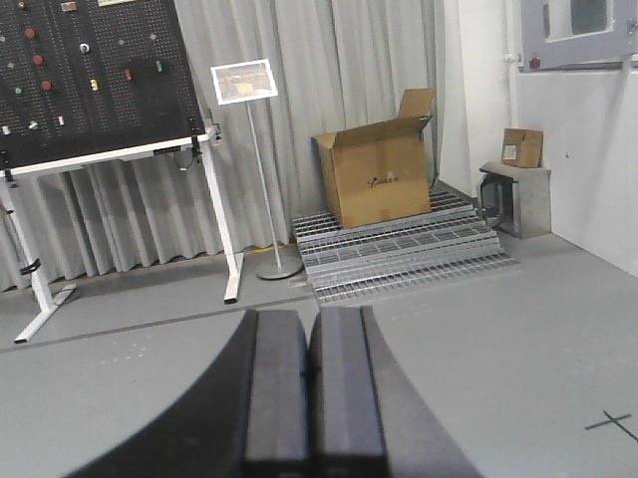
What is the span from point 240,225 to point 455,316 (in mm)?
1565

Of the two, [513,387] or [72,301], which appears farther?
[72,301]

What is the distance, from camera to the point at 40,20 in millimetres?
2133

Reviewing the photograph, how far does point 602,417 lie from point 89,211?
276.1 centimetres

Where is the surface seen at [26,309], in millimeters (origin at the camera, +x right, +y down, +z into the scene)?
(-1607, 526, 2830)

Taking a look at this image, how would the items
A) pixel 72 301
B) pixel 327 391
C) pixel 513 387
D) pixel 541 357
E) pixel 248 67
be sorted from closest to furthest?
pixel 327 391
pixel 513 387
pixel 541 357
pixel 248 67
pixel 72 301

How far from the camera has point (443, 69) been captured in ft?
9.90

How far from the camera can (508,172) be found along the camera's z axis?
2.65m

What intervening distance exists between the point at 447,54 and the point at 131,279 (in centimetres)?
235.3

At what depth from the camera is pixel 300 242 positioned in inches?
102.96

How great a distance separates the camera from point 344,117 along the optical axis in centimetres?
311.4

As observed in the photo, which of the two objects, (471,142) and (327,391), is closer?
(327,391)

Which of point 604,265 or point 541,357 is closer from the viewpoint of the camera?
point 541,357

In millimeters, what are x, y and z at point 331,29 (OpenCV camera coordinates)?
(137, -1123, 2955)

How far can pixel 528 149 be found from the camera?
260.8cm

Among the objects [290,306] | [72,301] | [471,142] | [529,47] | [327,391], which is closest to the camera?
[327,391]

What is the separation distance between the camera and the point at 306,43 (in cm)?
295.0

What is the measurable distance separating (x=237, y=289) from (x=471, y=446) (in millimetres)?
1479

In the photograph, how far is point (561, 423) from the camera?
1378mm

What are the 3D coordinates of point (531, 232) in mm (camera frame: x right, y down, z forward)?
(1198, 83, 2665)

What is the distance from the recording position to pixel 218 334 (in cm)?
218.8

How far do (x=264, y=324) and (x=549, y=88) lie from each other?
273.4 cm

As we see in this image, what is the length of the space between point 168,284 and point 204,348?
85.1 cm
